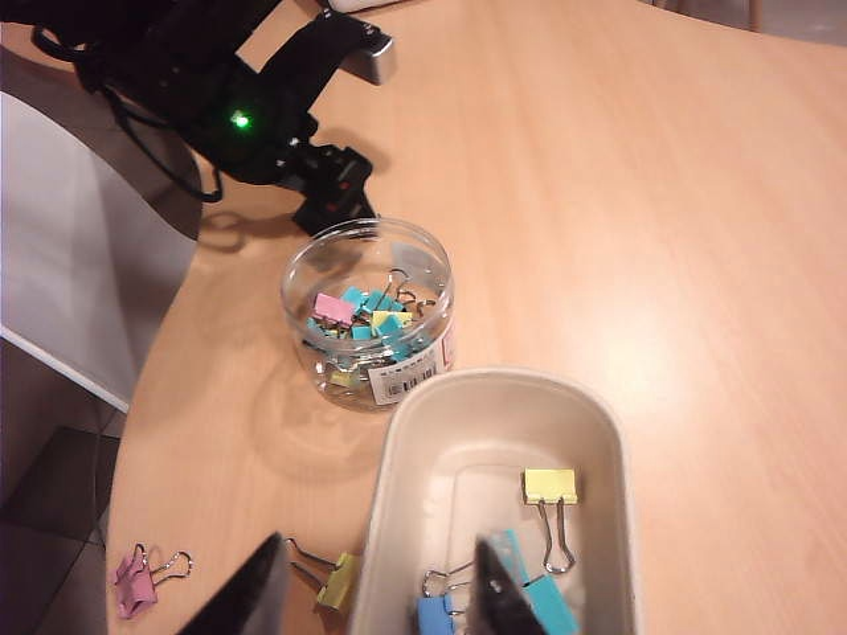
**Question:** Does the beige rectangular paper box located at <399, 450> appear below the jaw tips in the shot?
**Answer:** No.

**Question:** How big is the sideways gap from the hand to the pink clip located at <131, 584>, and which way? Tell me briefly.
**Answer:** 14.3 cm left or so.

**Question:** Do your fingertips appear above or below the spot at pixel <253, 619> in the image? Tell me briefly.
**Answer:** The fingertips appear above the spot at pixel <253, 619> in the image.

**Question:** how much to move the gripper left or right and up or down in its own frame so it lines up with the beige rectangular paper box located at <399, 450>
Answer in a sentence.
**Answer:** In the tool frame, pointing the fingers straight at the beige rectangular paper box located at <399, 450> calls for a shift of 0.9 cm left and 12.1 cm down.

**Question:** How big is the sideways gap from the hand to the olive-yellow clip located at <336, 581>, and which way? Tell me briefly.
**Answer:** 3.9 cm left or so.

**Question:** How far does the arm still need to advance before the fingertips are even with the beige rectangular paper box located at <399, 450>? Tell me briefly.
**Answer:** Roughly 14.7 cm.

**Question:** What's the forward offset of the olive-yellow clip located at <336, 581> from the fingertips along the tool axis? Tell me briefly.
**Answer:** About 11.8 cm, forward only.

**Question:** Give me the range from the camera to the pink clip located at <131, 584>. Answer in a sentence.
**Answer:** The camera is 30.2 cm from the pink clip located at <131, 584>.

